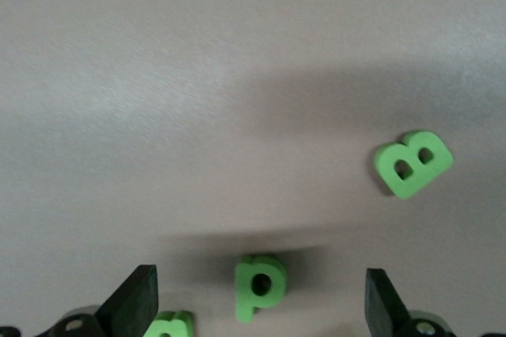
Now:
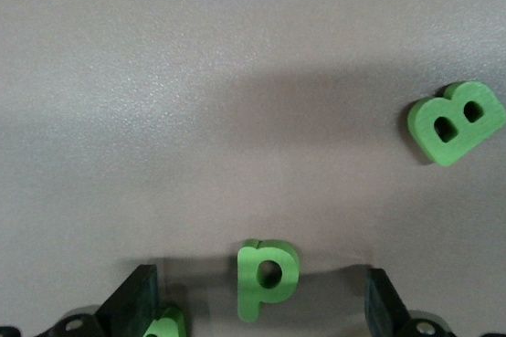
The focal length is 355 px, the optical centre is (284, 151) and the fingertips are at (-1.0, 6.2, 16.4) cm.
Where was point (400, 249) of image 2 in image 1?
[369, 263]
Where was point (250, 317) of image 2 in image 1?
[246, 318]
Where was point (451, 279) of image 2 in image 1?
[411, 288]
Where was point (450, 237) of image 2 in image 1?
[410, 255]
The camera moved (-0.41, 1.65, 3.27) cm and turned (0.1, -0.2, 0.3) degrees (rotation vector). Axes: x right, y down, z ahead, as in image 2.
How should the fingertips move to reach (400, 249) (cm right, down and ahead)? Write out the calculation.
Same point in image 1: (369, 263)
Lens distortion: small
With the camera's turn undone = (369, 263) rotated by (-0.1, 0.2, -0.3) degrees = (371, 263)
Parallax in x = 371 - 400 = -29 px
Pixels from centre = 371 - 284 = 87 px
Depth = (focal length · move right - pixels from centre · move ahead) / parallax = (355 · (-0.41) - 87 · 3.27) / (-29) = (-145.55 - 284.49) / (-29) = -430.04 / (-29) = 14.8 cm
Right of the camera = (x - centre x) · depth / focal length = (400 - 284) · 14.8 / 355 = 4.8 cm
Down from the camera = (y - centre y) · depth / focal length = (249 - 151) · 14.8 / 355 = 4.1 cm
From the fingertips = (right, down, depth) - fingertips = (4.8, 4.1, 14.8) - (-1.0, 6.2, 16.4) = (5.8, -2.1, -1.6) cm
Would the fingertips close on that exact spot? no
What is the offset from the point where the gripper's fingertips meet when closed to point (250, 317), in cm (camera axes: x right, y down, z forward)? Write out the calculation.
Same point in image 1: (246, 318)
Lens distortion: small
With the camera's turn undone = (246, 318) rotated by (-0.1, 0.2, -0.3) degrees = (248, 319)
Parallax in x = 248 - 250 = -2 px, too small to triangulate
Depth by eye ≈ 14.5 cm
Right of the camera = (x - centre x) · depth / focal length = (250 - 284) · 14.5 / 355 = -1.4 cm
Down from the camera = (y - centre y) · depth / focal length = (317 - 151) · 14.5 / 355 = 6.8 cm
From the fingertips = (right, down, depth) - fingertips = (-1.4, 6.8, 14.5) - (-1.0, 6.2, 16.4) = (-0.4, 0.6, -1.9) cm
Would the fingertips close on that exact spot? yes
